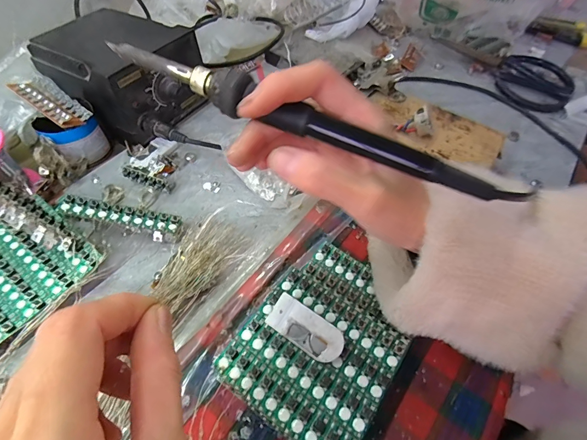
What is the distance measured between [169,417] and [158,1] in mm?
607

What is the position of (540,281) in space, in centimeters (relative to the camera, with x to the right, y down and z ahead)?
(13.3, 3.3, 18.3)

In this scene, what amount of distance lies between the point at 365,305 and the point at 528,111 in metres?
0.365

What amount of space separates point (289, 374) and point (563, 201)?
0.663 feet

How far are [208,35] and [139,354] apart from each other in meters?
0.449

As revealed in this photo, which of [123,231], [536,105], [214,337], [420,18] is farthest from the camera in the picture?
[420,18]

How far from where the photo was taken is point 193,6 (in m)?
0.553

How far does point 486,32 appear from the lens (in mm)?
508

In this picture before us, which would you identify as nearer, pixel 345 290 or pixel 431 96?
pixel 345 290

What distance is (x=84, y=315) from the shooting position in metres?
0.104

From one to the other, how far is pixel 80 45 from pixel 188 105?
0.114 meters

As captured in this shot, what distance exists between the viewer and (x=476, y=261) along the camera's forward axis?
0.583ft

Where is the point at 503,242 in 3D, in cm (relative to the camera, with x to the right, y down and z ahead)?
(11.2, 1.2, 18.2)

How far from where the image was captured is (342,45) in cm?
49.6

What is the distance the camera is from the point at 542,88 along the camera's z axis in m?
0.452

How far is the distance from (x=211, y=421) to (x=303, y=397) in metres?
0.066

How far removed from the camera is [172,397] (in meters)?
0.118

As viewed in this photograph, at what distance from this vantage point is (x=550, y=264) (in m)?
0.182

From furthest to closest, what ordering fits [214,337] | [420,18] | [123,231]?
[420,18] > [123,231] > [214,337]

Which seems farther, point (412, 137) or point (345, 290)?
point (412, 137)

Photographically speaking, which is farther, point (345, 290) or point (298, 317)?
point (345, 290)

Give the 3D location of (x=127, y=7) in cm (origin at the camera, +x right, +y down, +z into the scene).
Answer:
(-24.9, -31.9, 50.8)

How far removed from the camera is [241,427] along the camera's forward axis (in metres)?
0.220
